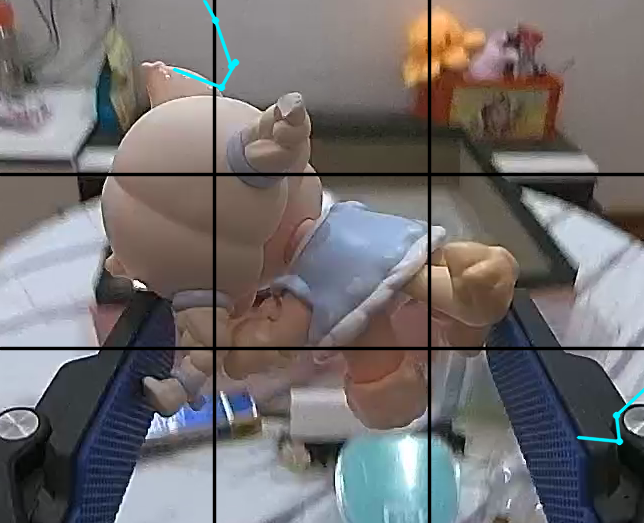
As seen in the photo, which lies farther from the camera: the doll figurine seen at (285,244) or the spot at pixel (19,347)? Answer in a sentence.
Depth comparison of the doll figurine seen at (285,244) and the spot at pixel (19,347): the farther is the spot at pixel (19,347).

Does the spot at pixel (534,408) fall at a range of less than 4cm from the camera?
no

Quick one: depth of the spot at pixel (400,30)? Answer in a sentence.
The z-distance from the camera to the spot at pixel (400,30) is 141.5cm.

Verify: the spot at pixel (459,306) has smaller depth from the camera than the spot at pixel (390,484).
yes

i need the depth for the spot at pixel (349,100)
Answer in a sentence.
The estimated depth of the spot at pixel (349,100) from the camera is 150.9cm.

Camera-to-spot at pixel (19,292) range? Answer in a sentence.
Measured from the camera, the spot at pixel (19,292) is 37.0cm away.

